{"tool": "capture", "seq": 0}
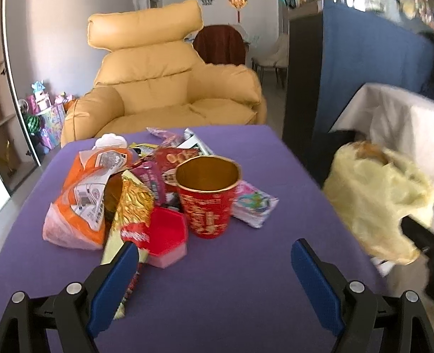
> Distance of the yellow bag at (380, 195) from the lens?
27.0 cm
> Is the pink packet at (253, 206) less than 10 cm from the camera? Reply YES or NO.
NO
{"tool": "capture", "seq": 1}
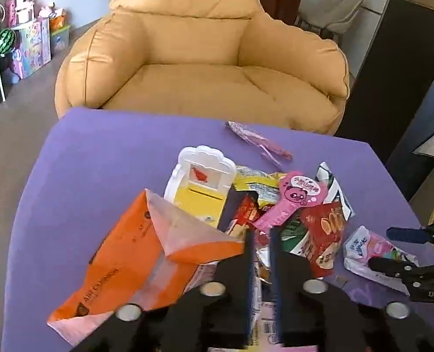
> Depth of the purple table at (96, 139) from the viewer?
34.4 cm
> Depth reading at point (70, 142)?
33.1 cm
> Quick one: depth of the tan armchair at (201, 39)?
82.3 cm
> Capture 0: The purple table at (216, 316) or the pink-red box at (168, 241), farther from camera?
the pink-red box
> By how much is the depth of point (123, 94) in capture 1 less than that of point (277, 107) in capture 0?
185.6 cm
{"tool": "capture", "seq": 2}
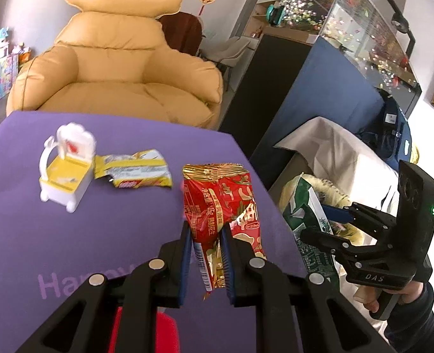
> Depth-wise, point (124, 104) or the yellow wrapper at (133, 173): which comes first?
the yellow wrapper at (133, 173)
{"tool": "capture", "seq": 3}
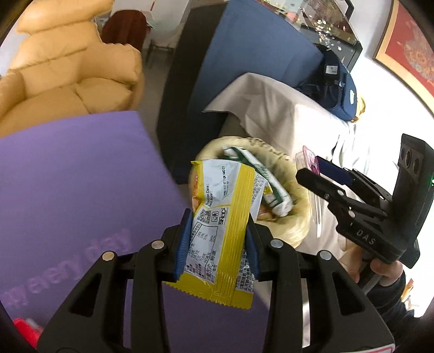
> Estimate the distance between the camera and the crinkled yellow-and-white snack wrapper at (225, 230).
9.8 cm
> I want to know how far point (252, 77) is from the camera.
48.9 cm
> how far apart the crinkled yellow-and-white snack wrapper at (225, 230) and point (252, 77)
54.6 cm
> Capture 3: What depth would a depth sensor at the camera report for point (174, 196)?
24.0 cm
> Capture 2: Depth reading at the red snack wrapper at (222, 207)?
10.9 cm
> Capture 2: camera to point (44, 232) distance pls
14.6 cm
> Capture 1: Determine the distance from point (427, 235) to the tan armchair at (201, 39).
85.0 cm
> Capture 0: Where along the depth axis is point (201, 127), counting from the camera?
53.2 cm
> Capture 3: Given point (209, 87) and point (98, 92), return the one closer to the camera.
point (98, 92)
